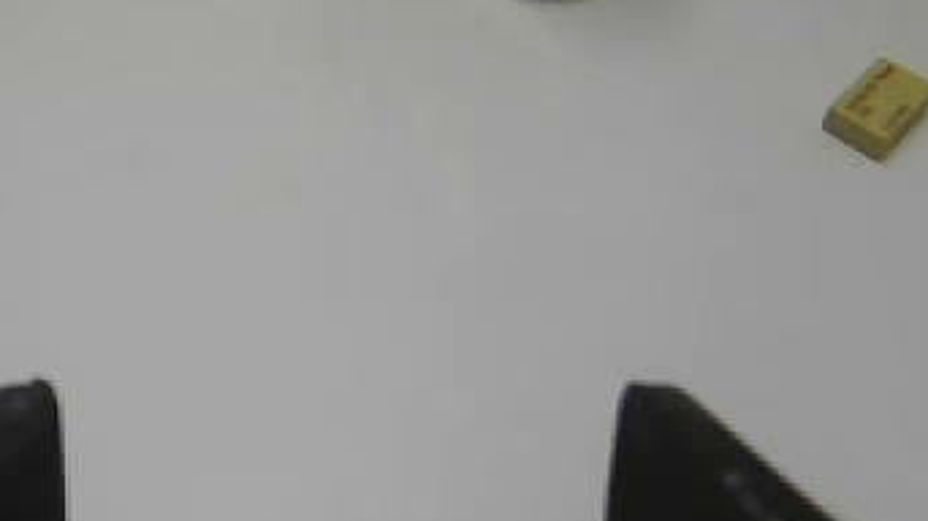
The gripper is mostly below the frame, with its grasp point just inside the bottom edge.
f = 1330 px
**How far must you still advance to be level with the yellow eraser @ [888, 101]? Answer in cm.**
31.8 cm.

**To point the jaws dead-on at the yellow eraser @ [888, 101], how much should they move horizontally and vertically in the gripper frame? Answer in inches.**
7.4 in right, 3.0 in down.

